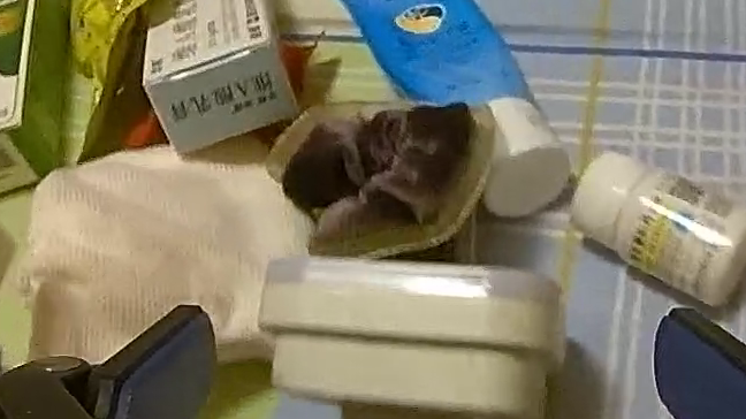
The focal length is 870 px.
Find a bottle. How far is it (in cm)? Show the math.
Position in the image: (676, 230)
Edge pixels: (639, 271), (685, 180)
Span in the image = sqrt((685 - 639)^2 + (271 - 180)^2) = 102 px
Physical span: about 2.7 cm
Distance from the camera = focal length * physical span / span in the image = 870 * 2.7 / 102 = 23.0 cm
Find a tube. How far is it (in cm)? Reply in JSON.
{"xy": [413, 12], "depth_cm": 31.4}
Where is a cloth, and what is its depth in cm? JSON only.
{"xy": [132, 235], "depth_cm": 20.9}
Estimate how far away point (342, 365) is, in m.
0.17
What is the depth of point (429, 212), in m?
0.21
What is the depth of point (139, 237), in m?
0.21
